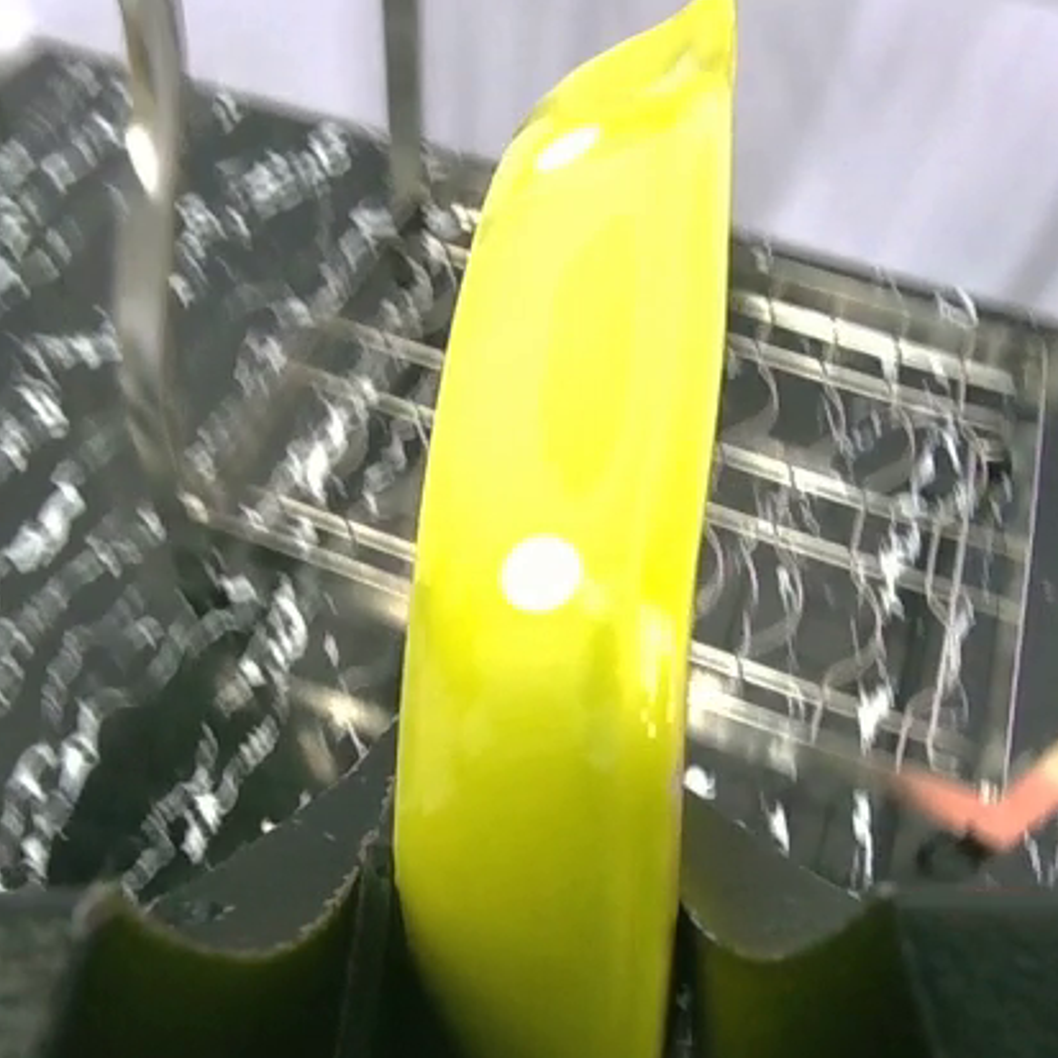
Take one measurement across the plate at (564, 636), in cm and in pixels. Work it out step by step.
Actual span ≈ 2.2 cm
Opposite edges: (417, 573), (693, 597)
Span in pixels = √((693 - 417)² + (597 - 573)²) = 277 px
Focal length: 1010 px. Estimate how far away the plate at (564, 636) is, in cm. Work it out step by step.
Distance = focal length · actual span / span in pixels = 1010 · 2.2 / 277 = 8.0 cm
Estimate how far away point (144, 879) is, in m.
0.08
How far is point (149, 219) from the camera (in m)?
0.36
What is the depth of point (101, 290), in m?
0.62
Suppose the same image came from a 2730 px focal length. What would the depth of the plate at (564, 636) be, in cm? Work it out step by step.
Distance = focal length · actual span / span in pixels = 2730 · 2.2 / 277 = 21.7 cm
